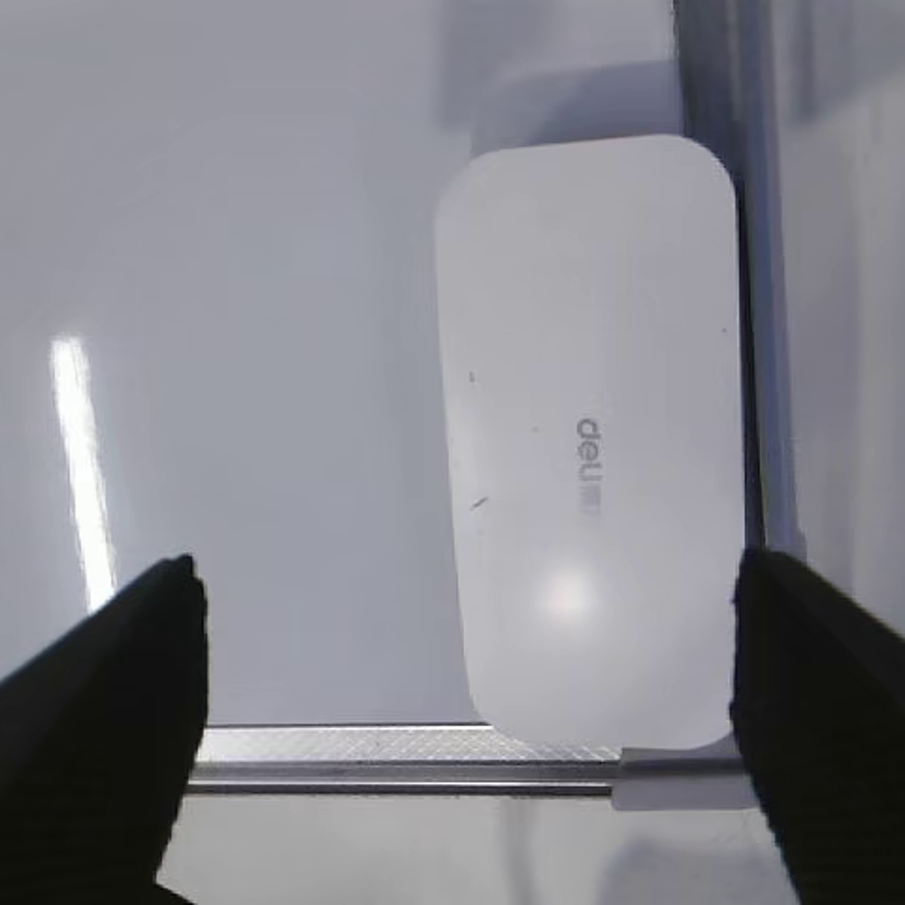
the blackboard at (151, 283) left-right relation to gripper:
left
the blackboard at (151, 283) forward separation from the fingertips along the gripper's axis:
13.7 centimetres
